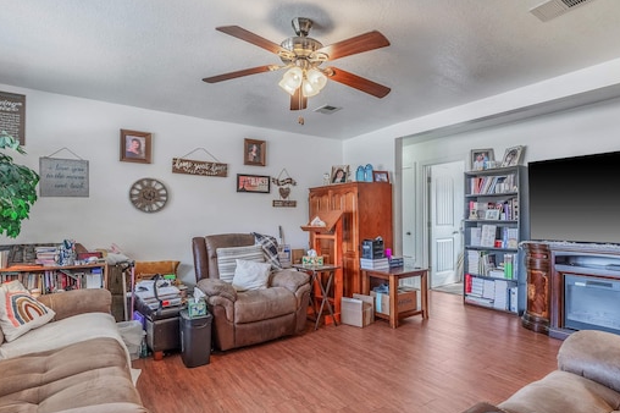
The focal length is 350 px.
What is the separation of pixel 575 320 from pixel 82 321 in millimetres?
4197

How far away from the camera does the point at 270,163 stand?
16.6 feet

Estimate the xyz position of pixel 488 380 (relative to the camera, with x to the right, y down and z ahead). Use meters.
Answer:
(1.33, 1.29, 2.46)

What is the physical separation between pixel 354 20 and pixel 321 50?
35cm

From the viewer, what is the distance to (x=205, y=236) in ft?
14.2

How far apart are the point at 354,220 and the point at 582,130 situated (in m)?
2.75

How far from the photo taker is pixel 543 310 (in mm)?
3419

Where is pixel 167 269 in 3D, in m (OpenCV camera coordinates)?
(-1.60, 0.72, 4.15)

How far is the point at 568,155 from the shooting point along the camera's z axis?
150 inches

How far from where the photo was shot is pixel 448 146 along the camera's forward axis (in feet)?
17.0

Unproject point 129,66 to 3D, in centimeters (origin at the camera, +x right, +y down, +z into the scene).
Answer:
(-146, -114, 308)

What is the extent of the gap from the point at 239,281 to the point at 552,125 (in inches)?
158

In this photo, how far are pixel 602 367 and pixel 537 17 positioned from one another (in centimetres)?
205

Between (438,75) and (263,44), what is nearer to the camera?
(263,44)

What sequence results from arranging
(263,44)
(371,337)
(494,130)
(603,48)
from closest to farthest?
(263,44), (603,48), (371,337), (494,130)

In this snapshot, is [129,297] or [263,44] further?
[129,297]

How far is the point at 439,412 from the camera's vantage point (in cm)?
208

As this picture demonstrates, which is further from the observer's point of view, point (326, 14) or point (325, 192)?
point (325, 192)

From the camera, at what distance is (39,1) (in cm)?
223

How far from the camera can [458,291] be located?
5342 mm

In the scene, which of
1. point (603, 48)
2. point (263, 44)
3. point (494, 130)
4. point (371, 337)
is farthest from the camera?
point (494, 130)

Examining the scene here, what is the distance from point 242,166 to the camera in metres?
4.84

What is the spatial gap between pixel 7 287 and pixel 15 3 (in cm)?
177
